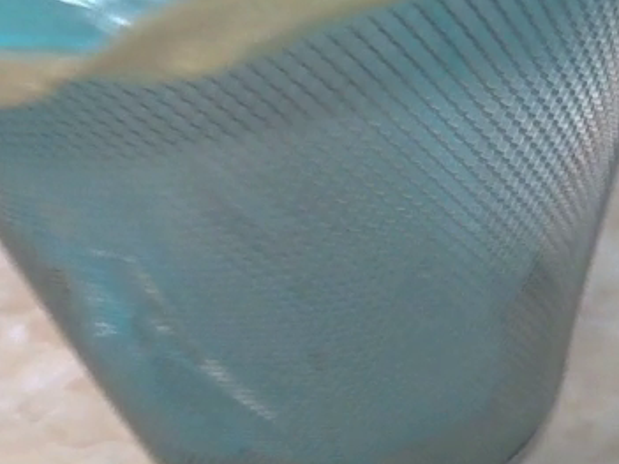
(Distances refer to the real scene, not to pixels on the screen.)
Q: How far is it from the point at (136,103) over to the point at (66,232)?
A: ~5.2 cm.
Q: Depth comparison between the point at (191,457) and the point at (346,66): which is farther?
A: The point at (191,457).
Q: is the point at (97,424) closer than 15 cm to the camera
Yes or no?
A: No.
